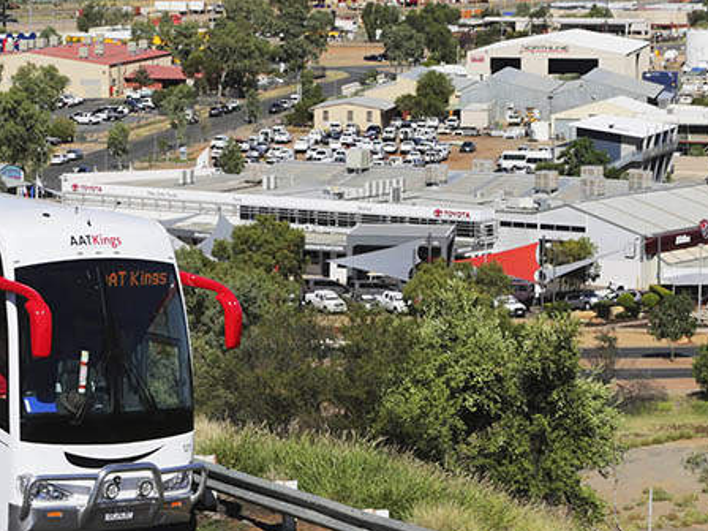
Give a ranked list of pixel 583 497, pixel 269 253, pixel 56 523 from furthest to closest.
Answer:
pixel 269 253 > pixel 583 497 > pixel 56 523

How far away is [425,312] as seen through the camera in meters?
27.6

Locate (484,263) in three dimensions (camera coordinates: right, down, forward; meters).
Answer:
(4.01, -0.08, 60.69)

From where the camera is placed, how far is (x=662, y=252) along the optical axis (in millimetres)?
64643

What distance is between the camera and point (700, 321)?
199 ft

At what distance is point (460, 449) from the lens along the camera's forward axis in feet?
75.8

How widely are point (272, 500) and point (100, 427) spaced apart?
1.49m

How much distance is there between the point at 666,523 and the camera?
33886 millimetres

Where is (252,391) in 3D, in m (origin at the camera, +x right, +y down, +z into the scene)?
(-1.31, 1.62, 24.84)

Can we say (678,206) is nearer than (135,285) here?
No

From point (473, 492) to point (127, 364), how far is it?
10.1 feet

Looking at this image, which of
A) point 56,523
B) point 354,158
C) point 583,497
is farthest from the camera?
point 354,158

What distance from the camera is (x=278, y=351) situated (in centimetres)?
2988

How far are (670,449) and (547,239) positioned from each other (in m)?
21.7

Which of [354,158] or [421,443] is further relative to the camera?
[354,158]

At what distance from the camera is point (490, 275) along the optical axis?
191 ft

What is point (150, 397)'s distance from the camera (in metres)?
13.1

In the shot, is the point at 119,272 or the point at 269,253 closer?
the point at 119,272

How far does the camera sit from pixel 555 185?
69603 mm

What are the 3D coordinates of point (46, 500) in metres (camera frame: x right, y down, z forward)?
(-2.03, 1.56, 12.65)

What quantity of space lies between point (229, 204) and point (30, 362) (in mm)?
53405

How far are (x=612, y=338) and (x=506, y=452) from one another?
33372mm

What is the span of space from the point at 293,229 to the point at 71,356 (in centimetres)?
4945
